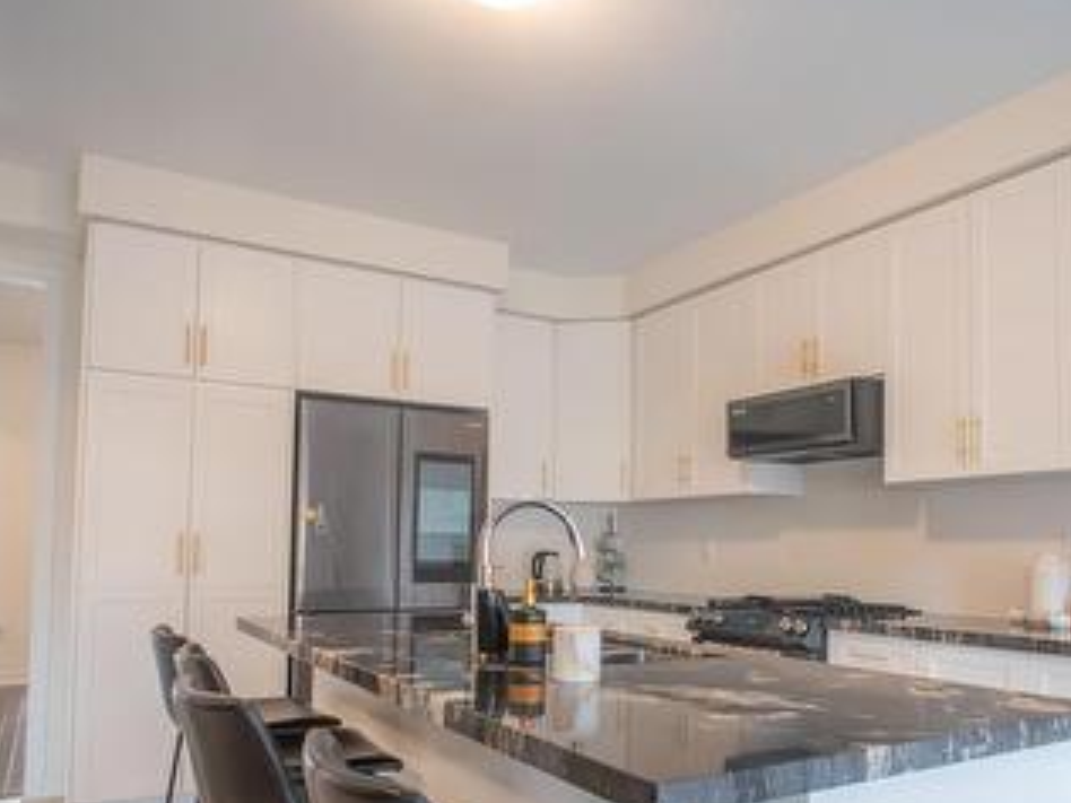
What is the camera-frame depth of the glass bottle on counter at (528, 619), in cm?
179.6
